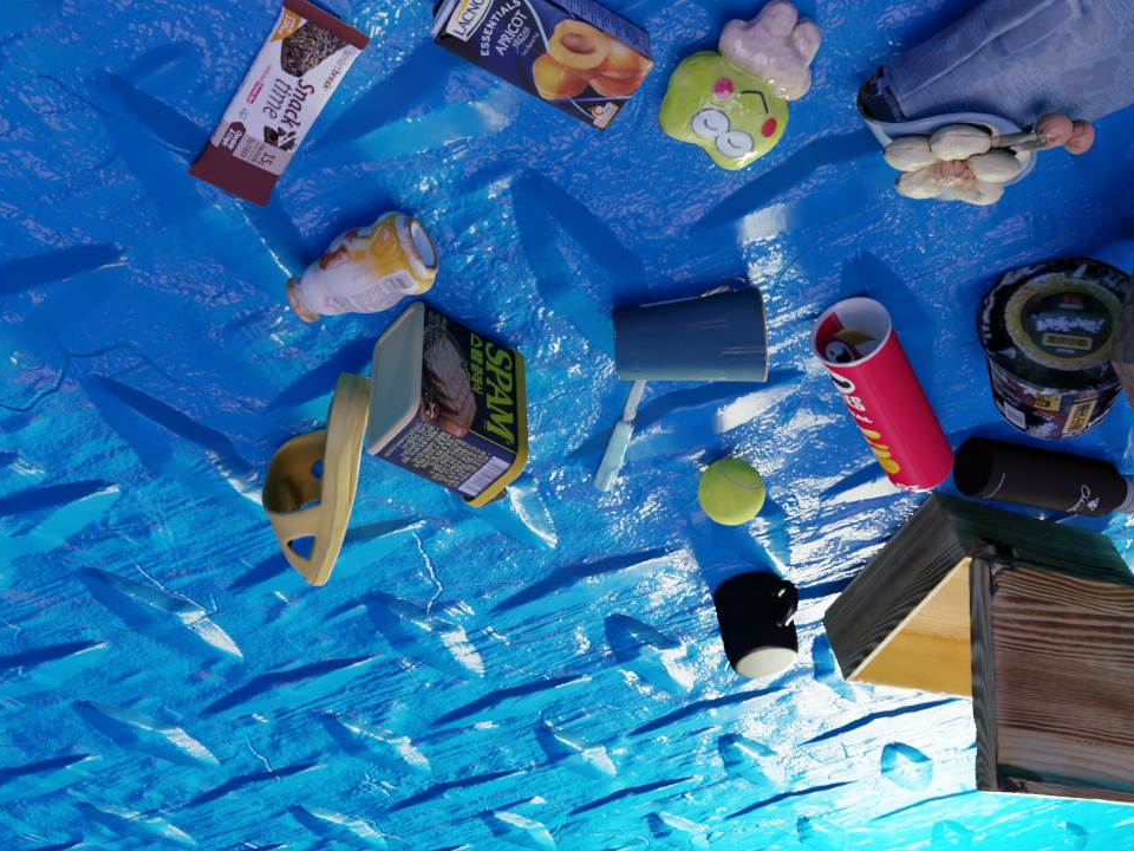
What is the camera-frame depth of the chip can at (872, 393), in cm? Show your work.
Edges: (837, 302), (924, 491)
Real span parallel to the image plane ≈ 18.8 cm
Span in the image = √((924 - 837)² + (491 - 302)²) = 208 px
Focal length ≈ 1080 px
Depth = focal length · real span / span in the image = 1080 · 18.8 / 208 = 97.6 cm
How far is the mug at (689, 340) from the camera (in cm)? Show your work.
Edges: (613, 334), (766, 334)
Real span parallel to the image plane ≈ 12.5 cm
Span in the image = 766 - 613 = 153 px
Depth = focal length · real span / span in the image = 1080 · 12.5 / 153 = 88.2 cm
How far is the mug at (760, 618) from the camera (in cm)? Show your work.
Edges: (755, 571), (755, 679)
Real span parallel to the image plane ≈ 12.2 cm
Span in the image = 679 - 571 = 108 px
Depth = focal length · real span / span in the image = 1080 · 12.2 / 108 = 122.0 cm
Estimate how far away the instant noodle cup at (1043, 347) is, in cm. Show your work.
Edges: (1053, 259), (1053, 439)
Real span parallel to the image plane ≈ 15.4 cm
Span in the image = 439 - 259 = 180 px
Depth = focal length · real span / span in the image = 1080 · 15.4 / 180 = 92.4 cm
